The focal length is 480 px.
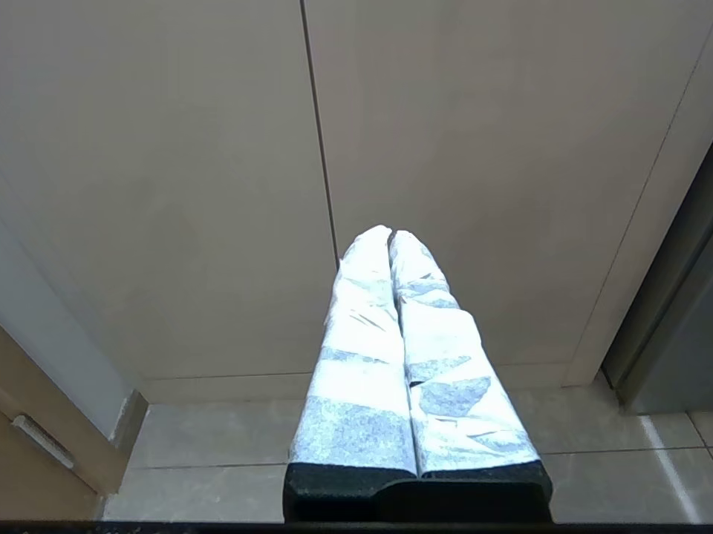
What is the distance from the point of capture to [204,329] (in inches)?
35.98

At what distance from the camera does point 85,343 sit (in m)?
0.90

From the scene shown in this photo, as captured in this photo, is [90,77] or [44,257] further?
[44,257]

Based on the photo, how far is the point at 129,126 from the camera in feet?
2.01

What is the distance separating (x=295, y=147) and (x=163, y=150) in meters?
0.18

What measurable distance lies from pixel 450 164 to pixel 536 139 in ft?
0.38

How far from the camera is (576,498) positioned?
0.91 metres

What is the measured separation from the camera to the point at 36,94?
57.5 centimetres

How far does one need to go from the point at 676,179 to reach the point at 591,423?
0.55m

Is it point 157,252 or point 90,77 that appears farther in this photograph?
point 157,252

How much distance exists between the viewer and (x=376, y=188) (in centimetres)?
69.3

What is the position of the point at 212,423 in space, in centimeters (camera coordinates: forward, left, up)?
(106.7, 32.4, -35.1)

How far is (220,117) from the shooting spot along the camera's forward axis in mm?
610

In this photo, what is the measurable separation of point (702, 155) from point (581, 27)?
279 millimetres

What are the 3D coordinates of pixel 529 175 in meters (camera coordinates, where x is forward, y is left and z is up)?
(0.685, -0.242, 0.129)

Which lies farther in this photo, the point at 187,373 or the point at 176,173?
the point at 187,373

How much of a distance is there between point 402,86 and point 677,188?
44.0 centimetres

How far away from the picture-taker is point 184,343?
0.94 m

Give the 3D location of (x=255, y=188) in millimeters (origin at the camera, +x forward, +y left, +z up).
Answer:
(689, 145, 112)

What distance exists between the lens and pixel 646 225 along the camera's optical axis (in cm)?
75.6

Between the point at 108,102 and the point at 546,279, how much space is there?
712 millimetres
